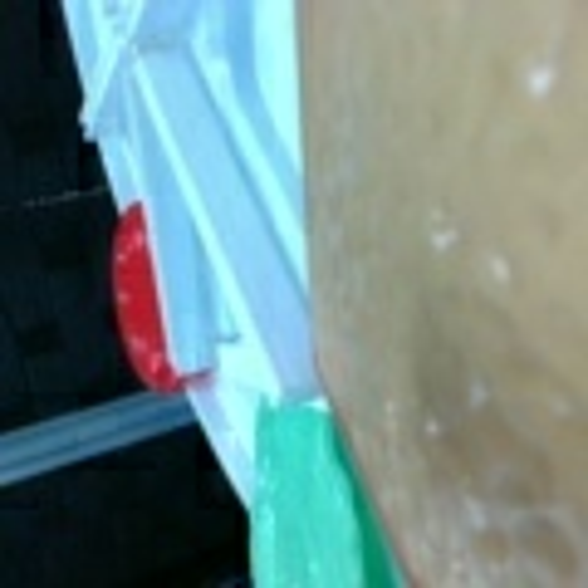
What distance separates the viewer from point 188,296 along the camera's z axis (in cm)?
19.0

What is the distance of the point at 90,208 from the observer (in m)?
0.641

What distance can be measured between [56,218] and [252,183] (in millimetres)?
543

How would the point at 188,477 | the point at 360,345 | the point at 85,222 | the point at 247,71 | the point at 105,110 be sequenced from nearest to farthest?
the point at 360,345
the point at 247,71
the point at 105,110
the point at 85,222
the point at 188,477

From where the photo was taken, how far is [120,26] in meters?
0.160

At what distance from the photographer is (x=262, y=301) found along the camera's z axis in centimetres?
12.5

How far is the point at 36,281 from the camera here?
0.653 m

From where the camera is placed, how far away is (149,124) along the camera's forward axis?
16.6cm

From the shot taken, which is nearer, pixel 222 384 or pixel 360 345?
pixel 360 345

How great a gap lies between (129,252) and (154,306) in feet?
0.070

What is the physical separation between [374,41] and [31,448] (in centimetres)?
50.1

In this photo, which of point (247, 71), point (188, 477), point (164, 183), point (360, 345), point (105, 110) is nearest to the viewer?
point (360, 345)

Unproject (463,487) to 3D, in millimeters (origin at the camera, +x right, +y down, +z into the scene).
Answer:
(12, 14, 63)

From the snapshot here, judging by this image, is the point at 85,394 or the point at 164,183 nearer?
the point at 164,183

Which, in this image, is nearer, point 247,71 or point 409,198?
point 409,198

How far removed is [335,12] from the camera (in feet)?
0.242

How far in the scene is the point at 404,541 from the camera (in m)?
0.081

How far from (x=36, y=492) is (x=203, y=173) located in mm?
697

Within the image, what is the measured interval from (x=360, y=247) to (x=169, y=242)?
11.0 centimetres

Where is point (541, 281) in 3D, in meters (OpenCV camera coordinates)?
(0.013, -0.002, 0.045)

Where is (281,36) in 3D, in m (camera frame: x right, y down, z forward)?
(-0.006, -0.048, 0.128)

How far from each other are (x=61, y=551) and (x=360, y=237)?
2.581 feet

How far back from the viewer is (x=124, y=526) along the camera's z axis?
79.1 cm
